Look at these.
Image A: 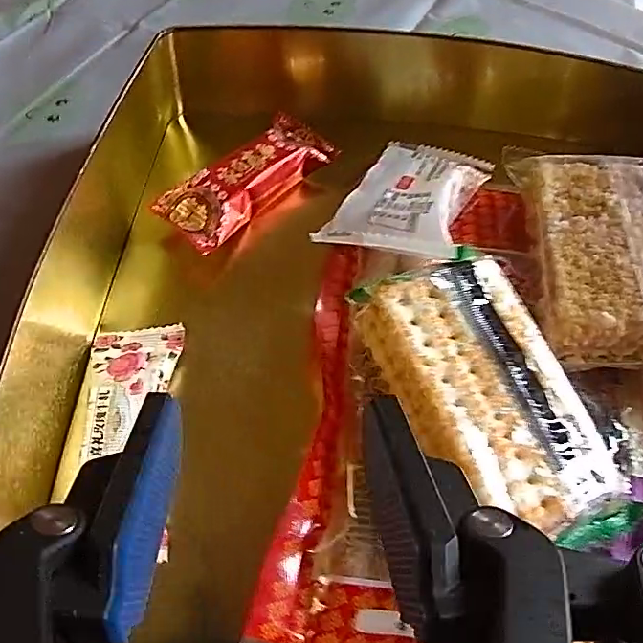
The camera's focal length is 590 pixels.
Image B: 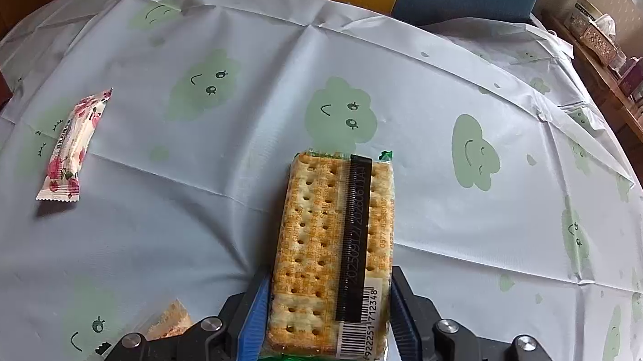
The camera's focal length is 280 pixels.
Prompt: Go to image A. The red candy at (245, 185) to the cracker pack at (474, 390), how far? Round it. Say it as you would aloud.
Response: thirteen centimetres

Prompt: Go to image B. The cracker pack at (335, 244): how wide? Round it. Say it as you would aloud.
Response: five centimetres

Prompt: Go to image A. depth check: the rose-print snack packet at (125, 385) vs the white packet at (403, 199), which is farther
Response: the white packet

